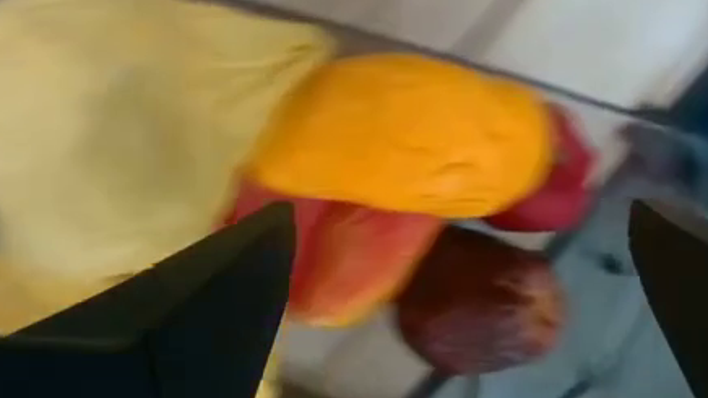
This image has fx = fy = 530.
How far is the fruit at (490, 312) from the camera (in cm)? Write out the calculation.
Real size ≈ 7.2 cm
Edge pixels: (411, 282), (557, 339)
Apparent size = sqrt((557 - 411)^2 + (339 - 282)^2) = 157 px
Depth = focal length * real size / apparent size = 530 * 7.2 / 157 = 24.3 cm
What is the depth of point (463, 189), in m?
0.181
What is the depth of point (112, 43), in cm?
11.5
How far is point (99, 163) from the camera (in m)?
0.112
